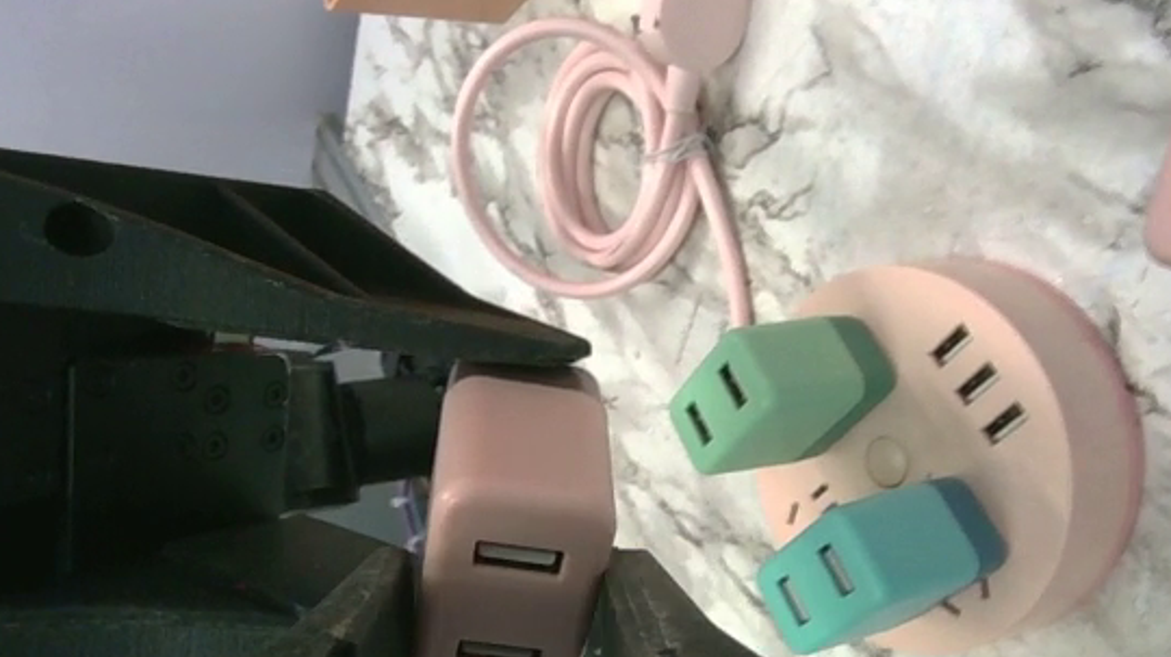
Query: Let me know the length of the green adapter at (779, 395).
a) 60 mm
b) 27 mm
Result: a
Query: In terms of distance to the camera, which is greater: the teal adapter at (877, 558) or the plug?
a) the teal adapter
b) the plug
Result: a
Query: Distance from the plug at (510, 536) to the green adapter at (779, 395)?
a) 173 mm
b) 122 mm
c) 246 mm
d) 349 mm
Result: b
